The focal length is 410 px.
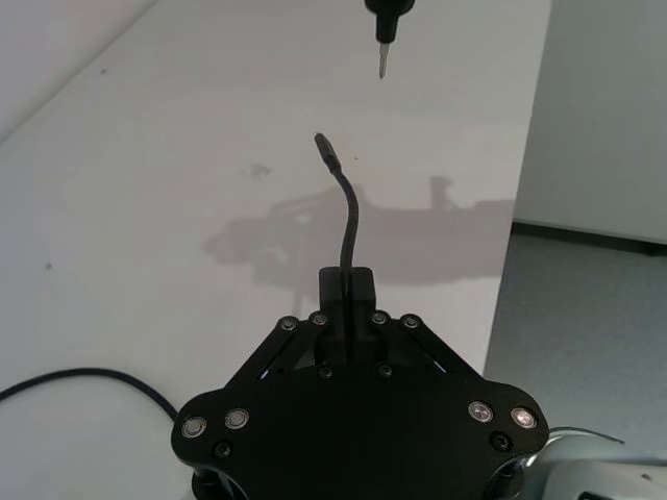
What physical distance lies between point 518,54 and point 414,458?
1.418 ft

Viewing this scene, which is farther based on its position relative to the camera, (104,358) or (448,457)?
(104,358)

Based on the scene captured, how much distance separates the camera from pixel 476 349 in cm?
24.4

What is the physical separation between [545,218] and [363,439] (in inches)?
46.92

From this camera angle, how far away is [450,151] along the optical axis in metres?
0.340

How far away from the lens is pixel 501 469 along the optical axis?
0.091m

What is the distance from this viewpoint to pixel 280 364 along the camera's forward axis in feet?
0.437

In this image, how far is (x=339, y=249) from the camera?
0.298m

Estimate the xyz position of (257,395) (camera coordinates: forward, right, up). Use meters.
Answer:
(0.108, -0.020, -0.037)

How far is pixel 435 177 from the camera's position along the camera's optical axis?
1.071 feet

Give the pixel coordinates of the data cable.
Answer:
[346, 234]

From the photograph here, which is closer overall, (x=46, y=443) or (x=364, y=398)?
(x=364, y=398)

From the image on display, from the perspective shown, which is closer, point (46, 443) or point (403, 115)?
point (46, 443)

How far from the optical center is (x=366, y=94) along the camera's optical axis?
0.400 meters

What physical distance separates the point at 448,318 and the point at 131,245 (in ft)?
0.810

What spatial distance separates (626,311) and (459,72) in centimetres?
96.9

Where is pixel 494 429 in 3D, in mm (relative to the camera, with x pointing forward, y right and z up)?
(97, 38, -42)

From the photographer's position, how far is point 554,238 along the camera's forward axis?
1.209m
